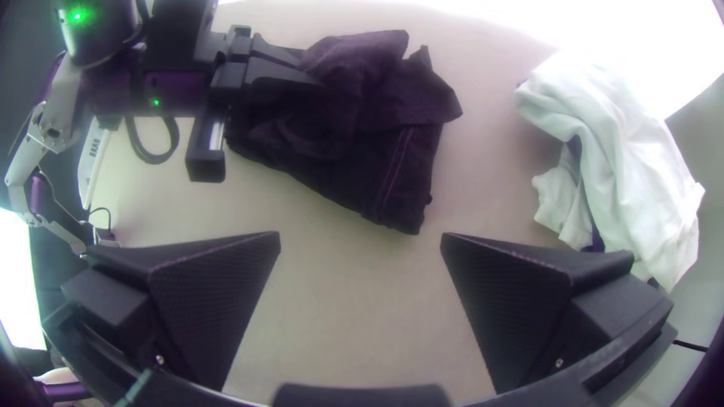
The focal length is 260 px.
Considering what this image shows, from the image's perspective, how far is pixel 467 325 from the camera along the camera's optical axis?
244 mm

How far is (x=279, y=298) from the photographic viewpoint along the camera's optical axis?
295 millimetres

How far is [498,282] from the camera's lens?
65 millimetres

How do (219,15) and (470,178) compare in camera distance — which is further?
(219,15)

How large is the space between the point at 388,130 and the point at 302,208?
0.480 ft

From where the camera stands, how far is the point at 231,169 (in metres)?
0.35

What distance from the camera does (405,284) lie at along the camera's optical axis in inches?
10.68

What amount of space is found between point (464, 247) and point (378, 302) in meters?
0.22

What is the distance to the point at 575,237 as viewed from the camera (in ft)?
0.68

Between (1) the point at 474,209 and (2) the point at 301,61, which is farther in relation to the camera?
(1) the point at 474,209

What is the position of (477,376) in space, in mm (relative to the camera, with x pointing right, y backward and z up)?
(141, -222, -252)

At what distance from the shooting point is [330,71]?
0.20 m

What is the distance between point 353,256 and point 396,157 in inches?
5.00

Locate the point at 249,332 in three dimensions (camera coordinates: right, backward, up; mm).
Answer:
(-161, -290, -226)

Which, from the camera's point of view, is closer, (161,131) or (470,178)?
(470,178)

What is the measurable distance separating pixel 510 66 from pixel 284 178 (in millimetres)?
351

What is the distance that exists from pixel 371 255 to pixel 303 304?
10.9 cm

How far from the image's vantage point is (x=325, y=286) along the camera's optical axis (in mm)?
288

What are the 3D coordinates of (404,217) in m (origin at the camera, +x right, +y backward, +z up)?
(0.041, -0.249, -0.044)

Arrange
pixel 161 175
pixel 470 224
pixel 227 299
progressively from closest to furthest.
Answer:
pixel 227 299, pixel 470 224, pixel 161 175

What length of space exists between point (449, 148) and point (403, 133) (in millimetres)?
79

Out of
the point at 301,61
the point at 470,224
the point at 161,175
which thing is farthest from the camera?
the point at 161,175

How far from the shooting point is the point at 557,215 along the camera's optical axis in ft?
0.74
